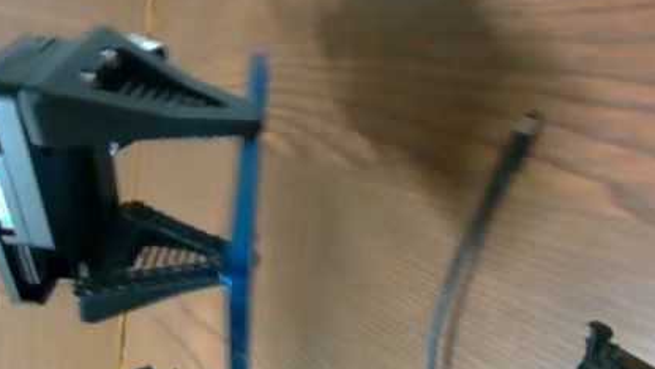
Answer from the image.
Operator: Estimate depth: the spot at <187, 303>. Measure in centimetres.
Robot: 58.3
Operator: Estimate depth: the spot at <41, 30>. Measure in centimetres.
Robot: 74.7
Operator: Estimate depth: the spot at <611, 0>. Measure in centimetres.
Robot: 18.6
Operator: Estimate depth: the spot at <269, 205>. Measure in centimetres.
Robot: 42.0
Operator: Estimate depth: the spot at <532, 7>. Measure in centimetres.
Robot: 21.6
